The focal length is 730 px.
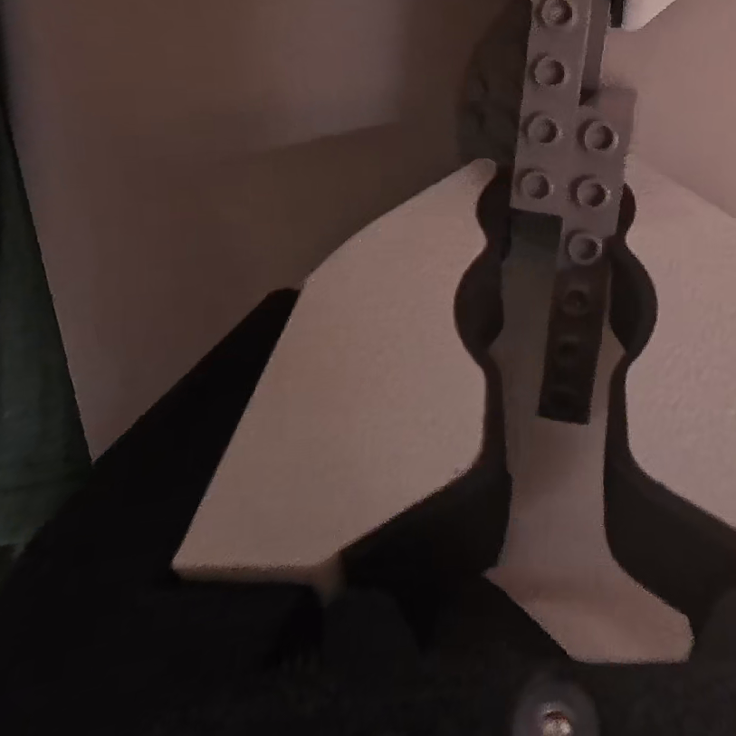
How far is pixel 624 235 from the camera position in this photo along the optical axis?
0.098 meters

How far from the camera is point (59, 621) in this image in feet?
0.240

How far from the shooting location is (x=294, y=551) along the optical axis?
7.3 cm

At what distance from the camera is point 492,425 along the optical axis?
78 mm

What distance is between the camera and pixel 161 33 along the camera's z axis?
0.579 feet
